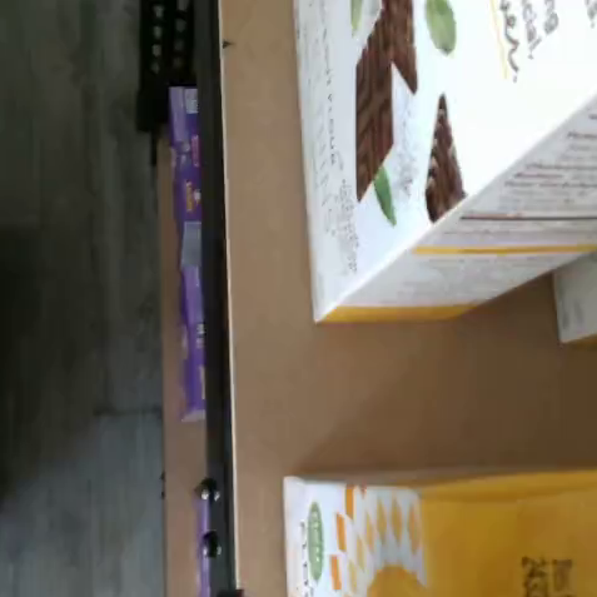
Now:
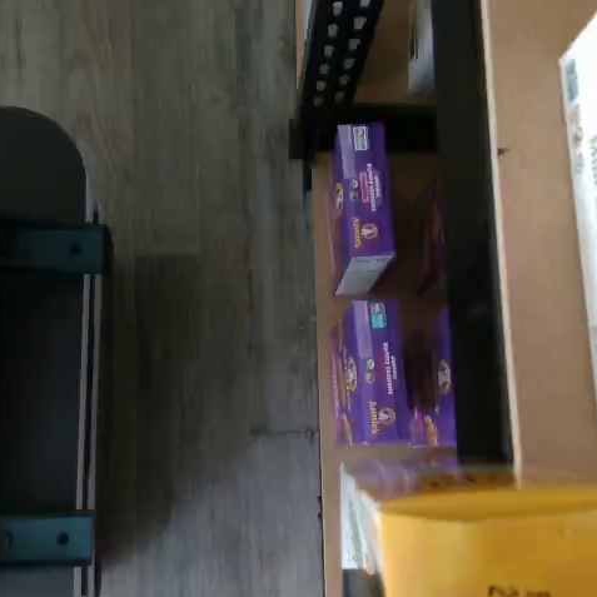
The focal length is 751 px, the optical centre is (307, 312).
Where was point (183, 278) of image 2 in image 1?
[20, 252]
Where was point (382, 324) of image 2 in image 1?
hidden
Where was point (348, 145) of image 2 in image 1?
[180, 108]
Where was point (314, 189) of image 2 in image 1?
[160, 162]
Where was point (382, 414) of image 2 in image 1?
hidden
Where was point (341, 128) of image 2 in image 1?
[172, 90]
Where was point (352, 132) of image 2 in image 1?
[184, 94]
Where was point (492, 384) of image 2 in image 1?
[222, 285]
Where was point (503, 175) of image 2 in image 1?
[228, 69]
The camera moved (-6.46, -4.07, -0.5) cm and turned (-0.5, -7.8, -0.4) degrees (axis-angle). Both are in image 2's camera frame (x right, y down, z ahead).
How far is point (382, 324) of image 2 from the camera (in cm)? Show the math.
Match in image 1: hidden, so can't triangulate
Depth by eye ~ 72.3 cm
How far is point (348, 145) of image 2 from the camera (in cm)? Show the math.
Match in image 1: (180, 108)
Lens distortion: small
Without the rotation = (180, 108) rotated by (0.5, 7.8, 0.4) degrees = (285, 103)
Disparity in x = 285 - 348 = -63 px
Pixels from centre = 285 - 307 = -22 px
Depth = (focal length * move right - pixels from centre * move ahead) / disparity = (751 * (-6.46) - (-22) * (-0.5)) / (-63) = (-4851.46 - 11) / (-63) = -4862.46 / (-63) = 77.2 cm
